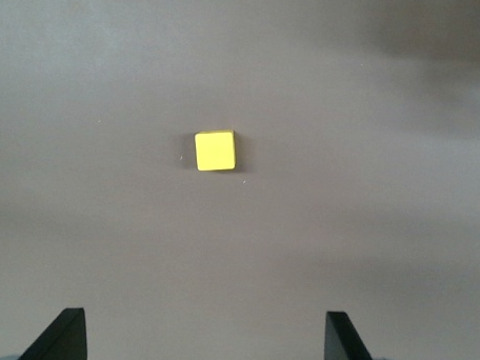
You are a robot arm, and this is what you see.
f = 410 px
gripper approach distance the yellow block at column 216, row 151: 39cm
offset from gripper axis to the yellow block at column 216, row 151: 1cm to the left, 4cm up
